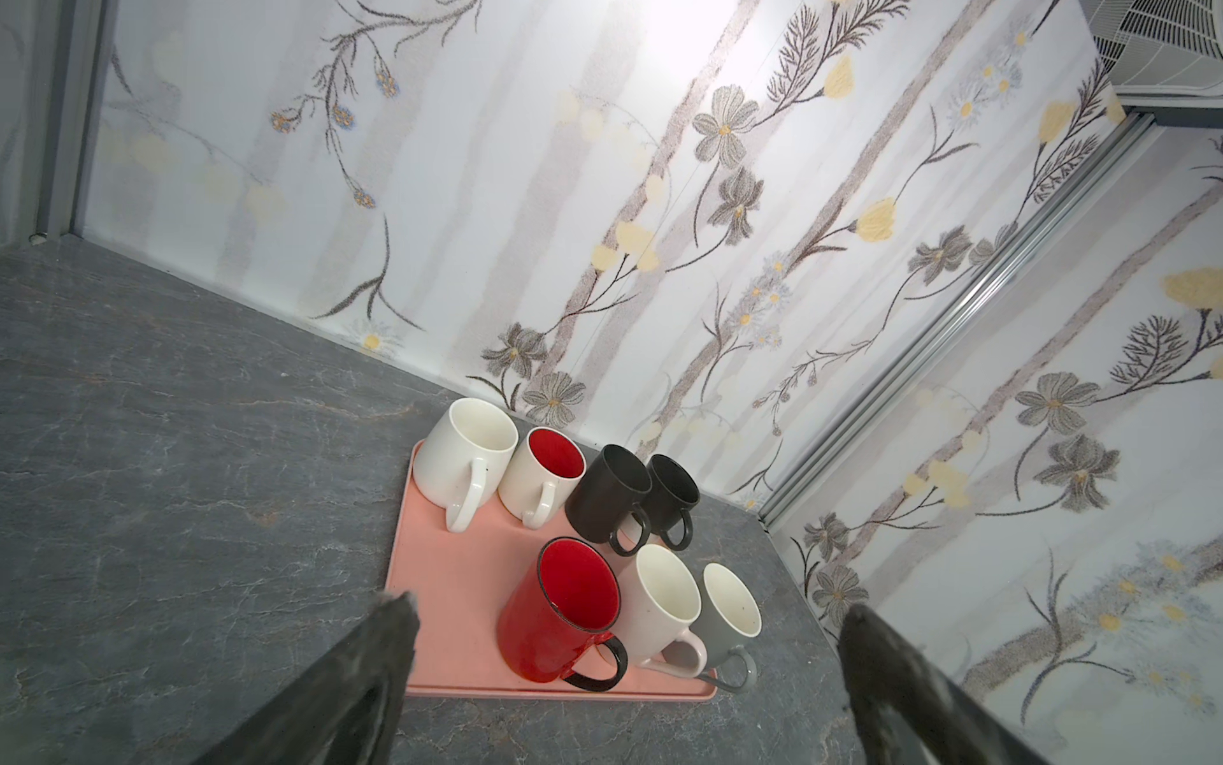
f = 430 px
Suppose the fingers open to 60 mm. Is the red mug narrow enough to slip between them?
No
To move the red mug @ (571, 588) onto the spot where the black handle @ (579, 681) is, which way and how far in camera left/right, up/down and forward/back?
13 mm right / 62 mm down / 37 mm back
